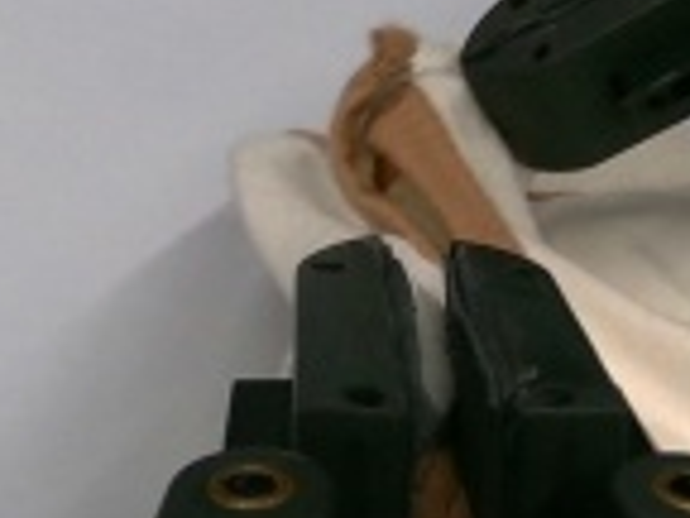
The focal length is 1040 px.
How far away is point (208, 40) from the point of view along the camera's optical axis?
26.5 centimetres

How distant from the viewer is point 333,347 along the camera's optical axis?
0.091 metres

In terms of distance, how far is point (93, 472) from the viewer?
0.597 feet

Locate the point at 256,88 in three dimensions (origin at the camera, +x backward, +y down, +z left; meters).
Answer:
(-0.257, -0.041, 0.022)

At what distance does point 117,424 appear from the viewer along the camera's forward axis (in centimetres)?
18.9

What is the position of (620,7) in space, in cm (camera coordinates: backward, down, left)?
(-15.0, -3.6, -3.9)

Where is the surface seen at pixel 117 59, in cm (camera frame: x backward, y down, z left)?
(-25.4, -4.8, 5.5)

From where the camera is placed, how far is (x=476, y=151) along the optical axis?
151mm

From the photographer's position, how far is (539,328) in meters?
0.094

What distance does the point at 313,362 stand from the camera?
3.48 inches

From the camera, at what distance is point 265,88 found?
258 mm

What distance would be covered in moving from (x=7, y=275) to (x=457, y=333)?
13.0cm

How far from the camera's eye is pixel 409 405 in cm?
8.4

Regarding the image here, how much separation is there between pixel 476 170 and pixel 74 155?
0.115 metres

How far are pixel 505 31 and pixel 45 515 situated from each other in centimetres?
11.0
